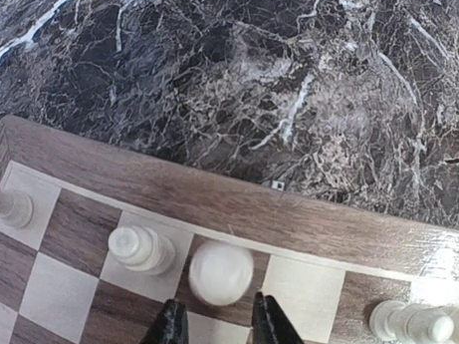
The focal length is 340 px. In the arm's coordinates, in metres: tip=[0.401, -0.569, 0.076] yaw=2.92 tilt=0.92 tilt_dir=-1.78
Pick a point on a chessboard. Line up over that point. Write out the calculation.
Chessboard: at (34, 295)
Going straight down, the gripper lands at: (222, 309)
Gap right in the picture ≈ -0.078 m
Gap up in the picture ≈ 0.000 m
Picture right, in the arm's axes = (cos(yaw), sin(yaw)) = (cos(2.92), sin(2.92)) = (-0.976, 0.220)
Picture up, in the arm's axes = (-sin(yaw), cos(yaw)) = (-0.220, -0.976)
Move = gap right × picture right + gap up × picture up = -0.078 × (-0.976, 0.220) + 0.000 × (-0.220, -0.976) = (0.076, -0.017) m
Target = tip + move = (0.401, -0.569) + (0.076, -0.017) = (0.477, -0.586) m
Length of the move = √(0.076² + (-0.017)²) = 0.078 m
Already lined up (within 0.02 m)? 0.078 ≥ 0.02, so no
